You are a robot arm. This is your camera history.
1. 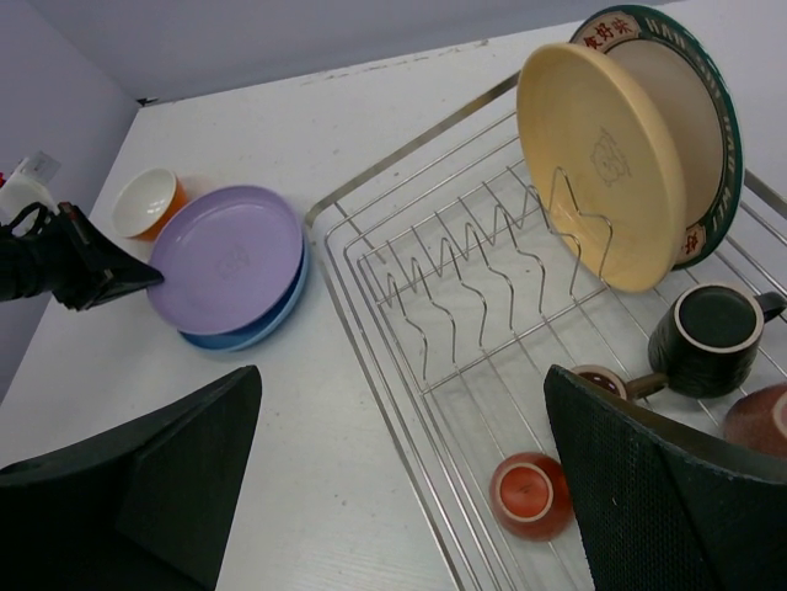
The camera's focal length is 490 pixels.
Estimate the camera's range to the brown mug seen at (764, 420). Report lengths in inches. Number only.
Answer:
10.8
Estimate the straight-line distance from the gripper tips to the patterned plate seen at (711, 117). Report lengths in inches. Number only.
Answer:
11.1
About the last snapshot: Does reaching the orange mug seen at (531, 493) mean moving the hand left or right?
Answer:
right
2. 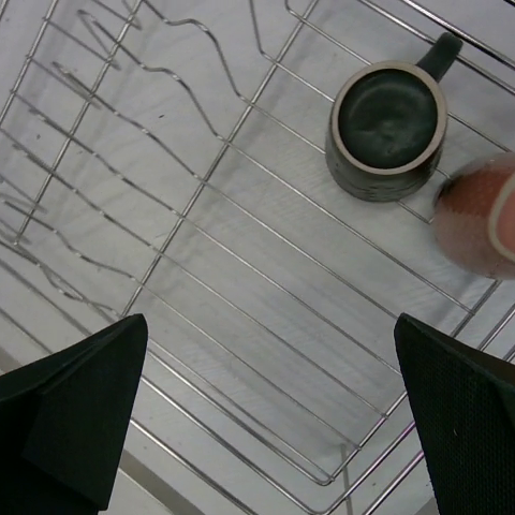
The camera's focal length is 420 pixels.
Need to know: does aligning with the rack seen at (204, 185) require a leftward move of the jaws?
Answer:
yes
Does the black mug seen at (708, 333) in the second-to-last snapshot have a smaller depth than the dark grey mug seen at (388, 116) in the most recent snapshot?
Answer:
no
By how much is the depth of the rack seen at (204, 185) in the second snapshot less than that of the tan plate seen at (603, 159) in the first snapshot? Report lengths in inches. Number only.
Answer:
2.5
